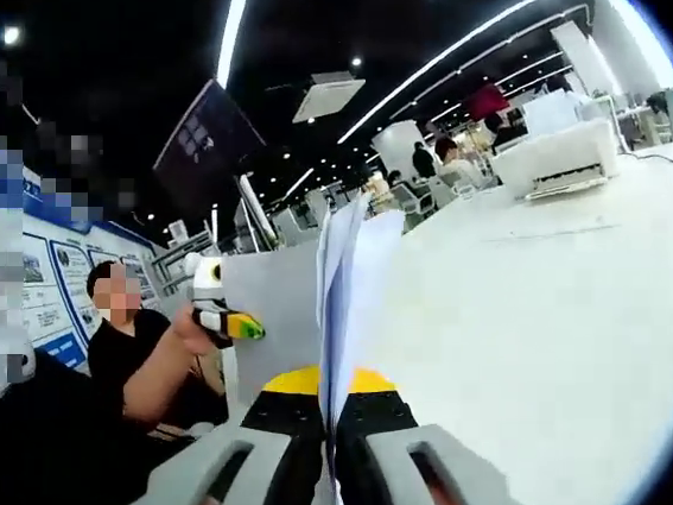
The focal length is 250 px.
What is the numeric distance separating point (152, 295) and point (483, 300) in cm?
451.9

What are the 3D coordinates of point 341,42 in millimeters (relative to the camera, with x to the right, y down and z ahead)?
(84, -2540, 2233)

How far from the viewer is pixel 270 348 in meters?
0.252

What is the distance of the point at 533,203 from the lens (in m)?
0.499

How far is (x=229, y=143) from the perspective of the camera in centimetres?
76.3

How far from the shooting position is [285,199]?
4950mm

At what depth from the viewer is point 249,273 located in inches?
10.49

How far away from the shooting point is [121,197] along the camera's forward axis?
109.62 inches

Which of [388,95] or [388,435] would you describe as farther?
[388,95]

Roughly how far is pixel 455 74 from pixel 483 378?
18.887 ft

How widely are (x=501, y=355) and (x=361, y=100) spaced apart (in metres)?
4.719

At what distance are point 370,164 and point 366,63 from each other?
2.462 meters

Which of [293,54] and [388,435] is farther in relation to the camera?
[293,54]

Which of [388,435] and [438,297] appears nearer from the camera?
[388,435]

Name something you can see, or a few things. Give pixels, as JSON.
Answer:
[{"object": "table", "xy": [565, 309]}, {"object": "papers", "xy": [340, 297]}]

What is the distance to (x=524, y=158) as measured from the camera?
511 millimetres

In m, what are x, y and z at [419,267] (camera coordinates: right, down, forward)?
(0.184, 0.034, 0.533)

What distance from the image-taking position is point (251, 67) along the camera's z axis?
2070 mm
